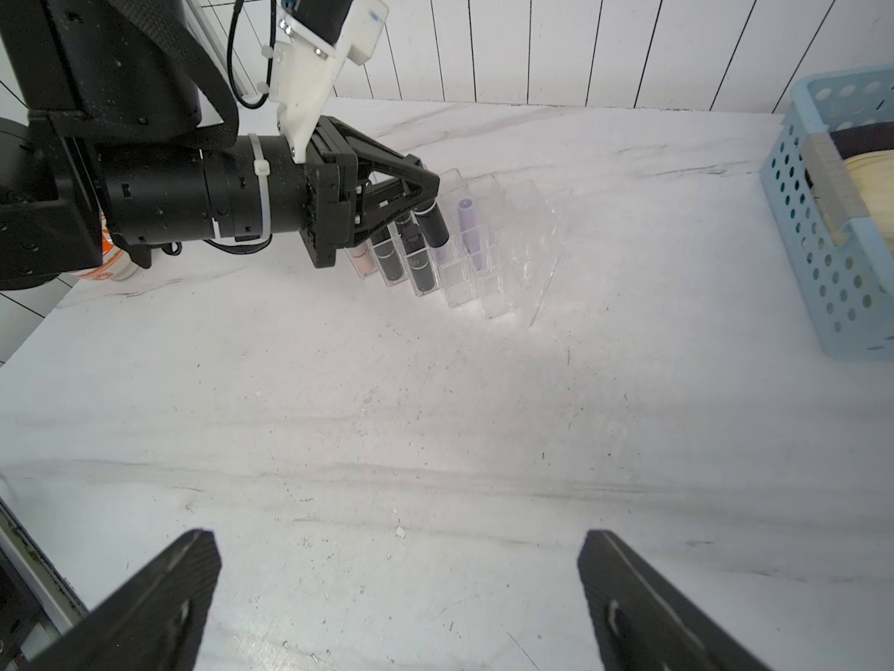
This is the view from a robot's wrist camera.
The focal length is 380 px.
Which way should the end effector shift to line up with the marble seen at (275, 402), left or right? Left, I think.
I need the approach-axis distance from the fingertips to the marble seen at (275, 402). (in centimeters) About 26.5 centimeters, forward only.
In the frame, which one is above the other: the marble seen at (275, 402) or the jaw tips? In the frame, the marble seen at (275, 402) is above the jaw tips.
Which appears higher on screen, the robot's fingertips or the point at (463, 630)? The robot's fingertips are higher in the camera image.
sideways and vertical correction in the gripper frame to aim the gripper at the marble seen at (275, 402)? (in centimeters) Move the gripper 13.2 centimeters left and 15.2 centimeters down.
